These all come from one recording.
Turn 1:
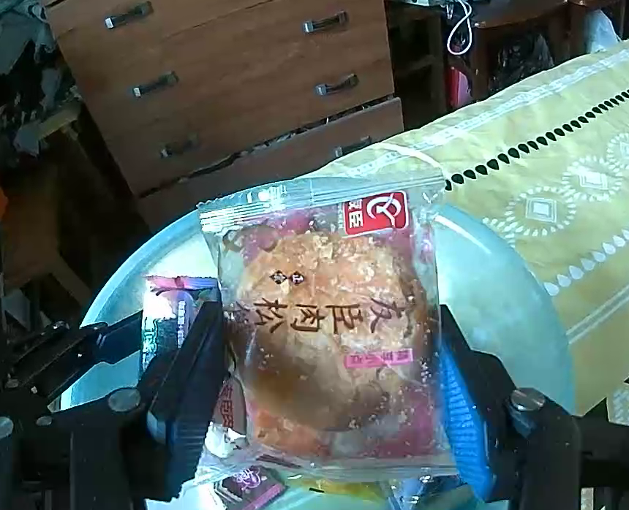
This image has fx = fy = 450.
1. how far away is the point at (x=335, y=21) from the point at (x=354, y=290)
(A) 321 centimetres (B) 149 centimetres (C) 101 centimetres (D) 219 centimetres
(C)
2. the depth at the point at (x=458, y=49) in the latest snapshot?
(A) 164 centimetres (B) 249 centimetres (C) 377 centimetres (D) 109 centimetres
(D)
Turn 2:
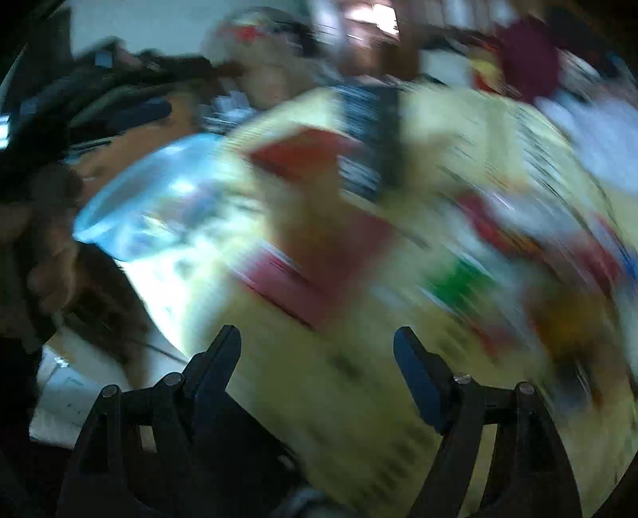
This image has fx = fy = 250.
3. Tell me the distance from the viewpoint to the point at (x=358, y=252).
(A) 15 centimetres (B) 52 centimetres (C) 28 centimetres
(C)
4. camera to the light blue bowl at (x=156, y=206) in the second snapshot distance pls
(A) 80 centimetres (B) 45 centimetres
(B)
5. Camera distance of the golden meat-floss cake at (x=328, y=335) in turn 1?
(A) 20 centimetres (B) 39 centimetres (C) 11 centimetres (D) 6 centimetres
(C)
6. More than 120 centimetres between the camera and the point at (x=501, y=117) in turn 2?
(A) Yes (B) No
(B)
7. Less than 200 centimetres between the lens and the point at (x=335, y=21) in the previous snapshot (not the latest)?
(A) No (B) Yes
(B)
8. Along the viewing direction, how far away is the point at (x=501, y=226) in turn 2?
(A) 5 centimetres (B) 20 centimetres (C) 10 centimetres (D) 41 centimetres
(B)
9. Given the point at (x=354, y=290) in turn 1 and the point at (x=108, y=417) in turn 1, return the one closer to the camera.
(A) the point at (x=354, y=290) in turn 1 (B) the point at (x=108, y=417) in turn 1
(B)
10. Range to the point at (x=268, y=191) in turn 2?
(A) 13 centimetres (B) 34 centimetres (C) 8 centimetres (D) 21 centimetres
(D)
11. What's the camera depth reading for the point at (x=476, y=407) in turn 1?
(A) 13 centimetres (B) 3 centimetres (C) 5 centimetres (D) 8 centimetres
(D)
